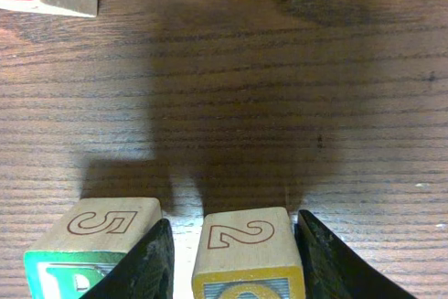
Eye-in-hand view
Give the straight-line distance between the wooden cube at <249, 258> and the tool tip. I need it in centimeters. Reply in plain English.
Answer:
From the fingertips, the distance to the wooden cube at <249, 258> comes to 1.9 cm.
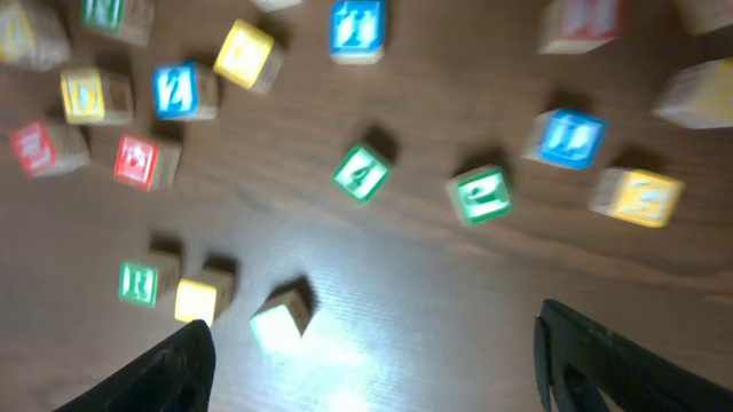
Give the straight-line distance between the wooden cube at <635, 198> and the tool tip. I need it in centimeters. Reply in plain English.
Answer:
From the fingertips, the distance to the wooden cube at <635, 198> comes to 21.9 cm.
